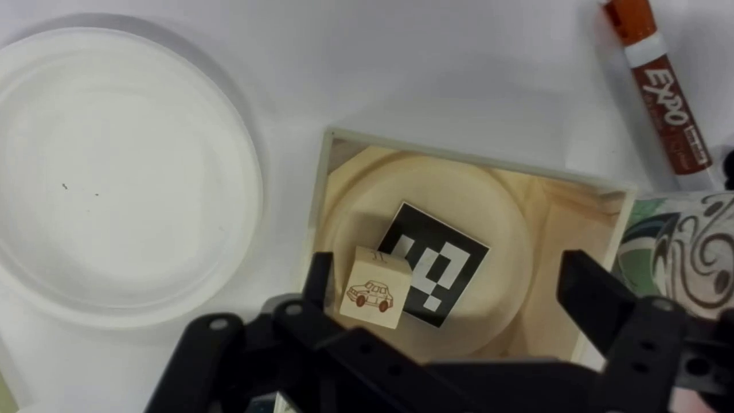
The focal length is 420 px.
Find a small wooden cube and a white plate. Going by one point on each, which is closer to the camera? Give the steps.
Small wooden cube: at (378, 284), depth ≈ 19.9 cm
White plate: at (131, 184), depth ≈ 21.9 cm
Depths: 19.9 < 21.9
Closer: small wooden cube
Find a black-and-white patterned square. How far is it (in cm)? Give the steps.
Location: (444, 256)
Edge pixels: (381, 243), (465, 289)
Apparent size = √((465 - 381)² + (289 - 243)²) = 96 px
Real size ≈ 5.3 cm
Depth = focal length × real size / apparent size = 420 × 5.3 / 96 = 23.2 cm
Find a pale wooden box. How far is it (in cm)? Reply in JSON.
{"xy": [574, 205], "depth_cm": 19.0}
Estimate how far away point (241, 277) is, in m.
0.235
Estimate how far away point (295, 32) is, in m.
0.206
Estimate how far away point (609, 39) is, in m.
0.212
